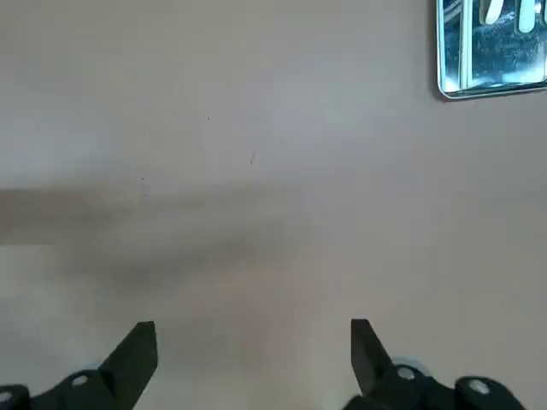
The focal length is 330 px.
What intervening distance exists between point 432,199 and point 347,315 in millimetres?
256

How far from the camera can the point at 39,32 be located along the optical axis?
0.529 m

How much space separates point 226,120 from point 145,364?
1.523 ft

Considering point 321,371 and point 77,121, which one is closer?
point 77,121

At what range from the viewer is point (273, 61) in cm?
53.1

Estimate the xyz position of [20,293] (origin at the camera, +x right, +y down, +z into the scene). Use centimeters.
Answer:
(-47.1, 16.1, 60.9)

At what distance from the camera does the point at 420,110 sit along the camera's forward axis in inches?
21.26

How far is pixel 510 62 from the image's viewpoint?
20.47 inches

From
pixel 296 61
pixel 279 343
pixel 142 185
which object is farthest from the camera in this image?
pixel 279 343

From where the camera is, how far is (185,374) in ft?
2.072

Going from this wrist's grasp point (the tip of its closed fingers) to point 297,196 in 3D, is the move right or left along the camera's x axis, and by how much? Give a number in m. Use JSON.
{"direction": "right", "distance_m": 0.048}

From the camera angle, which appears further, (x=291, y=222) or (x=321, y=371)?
(x=321, y=371)

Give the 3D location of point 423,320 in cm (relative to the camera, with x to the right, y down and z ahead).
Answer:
(27.3, 21.0, 60.4)

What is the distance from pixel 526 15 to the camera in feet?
1.668

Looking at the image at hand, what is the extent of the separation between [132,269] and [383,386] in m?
0.583

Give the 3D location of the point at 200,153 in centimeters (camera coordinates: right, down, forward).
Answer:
(-12.5, -9.0, 55.9)

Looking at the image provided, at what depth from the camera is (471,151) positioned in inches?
21.63

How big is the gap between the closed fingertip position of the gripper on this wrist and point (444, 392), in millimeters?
84

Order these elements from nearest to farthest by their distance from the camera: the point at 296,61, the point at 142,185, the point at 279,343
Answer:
the point at 296,61 < the point at 142,185 < the point at 279,343

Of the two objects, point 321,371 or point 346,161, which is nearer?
point 346,161

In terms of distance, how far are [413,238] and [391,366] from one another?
51.2cm

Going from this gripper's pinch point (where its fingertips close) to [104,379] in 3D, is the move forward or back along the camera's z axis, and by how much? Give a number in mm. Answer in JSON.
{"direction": "back", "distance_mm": 50}

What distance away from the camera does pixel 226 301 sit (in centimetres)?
60.4

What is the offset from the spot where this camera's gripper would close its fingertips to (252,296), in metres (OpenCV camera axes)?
(-0.032, 0.110, 0.446)

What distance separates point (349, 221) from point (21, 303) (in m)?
0.623

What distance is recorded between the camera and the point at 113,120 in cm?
55.2

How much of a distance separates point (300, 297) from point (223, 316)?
0.146 m
